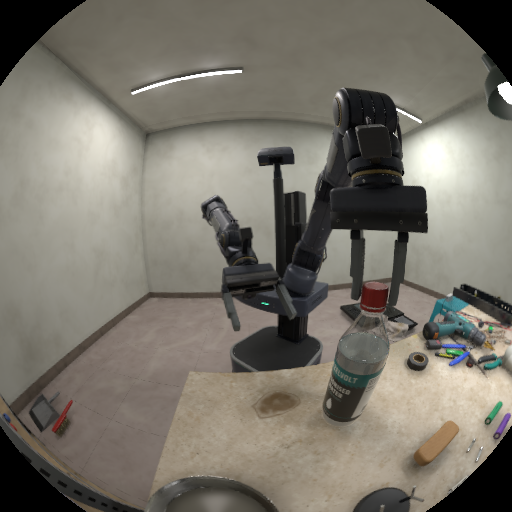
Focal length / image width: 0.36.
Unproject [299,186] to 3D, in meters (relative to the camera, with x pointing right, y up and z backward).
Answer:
(0.598, 0.956, -2.377)

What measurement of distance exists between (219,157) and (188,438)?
2684 millimetres

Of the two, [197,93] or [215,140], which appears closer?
[197,93]

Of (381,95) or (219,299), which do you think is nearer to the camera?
(381,95)

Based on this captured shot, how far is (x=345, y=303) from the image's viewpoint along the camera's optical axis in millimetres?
2104

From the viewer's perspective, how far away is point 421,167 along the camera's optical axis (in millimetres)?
1776

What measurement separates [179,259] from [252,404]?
2.43 metres

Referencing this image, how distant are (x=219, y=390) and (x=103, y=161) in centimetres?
229.7

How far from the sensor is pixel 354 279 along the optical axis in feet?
0.65

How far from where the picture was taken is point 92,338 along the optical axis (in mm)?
1151

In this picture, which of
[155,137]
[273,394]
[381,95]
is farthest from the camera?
[155,137]

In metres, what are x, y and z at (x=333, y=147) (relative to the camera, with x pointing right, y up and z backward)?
(0.122, 0.170, -0.239)

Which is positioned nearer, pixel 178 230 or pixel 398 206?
pixel 398 206

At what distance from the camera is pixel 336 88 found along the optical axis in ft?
4.42

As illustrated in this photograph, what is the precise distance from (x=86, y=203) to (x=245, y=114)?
2259 millimetres

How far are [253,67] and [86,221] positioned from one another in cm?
220.2

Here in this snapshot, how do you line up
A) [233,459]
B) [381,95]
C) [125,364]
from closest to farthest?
[381,95] < [233,459] < [125,364]

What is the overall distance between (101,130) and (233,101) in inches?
63.07

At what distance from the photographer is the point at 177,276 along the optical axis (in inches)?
97.43

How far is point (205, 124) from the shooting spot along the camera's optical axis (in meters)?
2.17

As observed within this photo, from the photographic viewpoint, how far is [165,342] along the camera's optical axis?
1.40m

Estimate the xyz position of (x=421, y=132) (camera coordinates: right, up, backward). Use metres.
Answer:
(2.505, 1.869, -1.529)

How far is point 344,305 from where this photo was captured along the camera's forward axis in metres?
1.90
